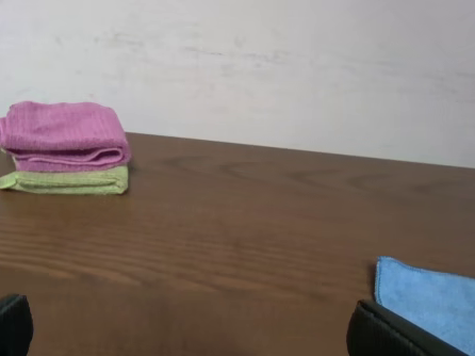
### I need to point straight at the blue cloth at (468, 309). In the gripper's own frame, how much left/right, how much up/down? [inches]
The sideways and vertical offset from the gripper's axis to the blue cloth at (468, 309) is 10.8in to the right and 7.0in down.

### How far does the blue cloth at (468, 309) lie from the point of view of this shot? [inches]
The estimated depth of the blue cloth from the camera is 13.1in.

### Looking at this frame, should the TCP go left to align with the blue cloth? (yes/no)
No.

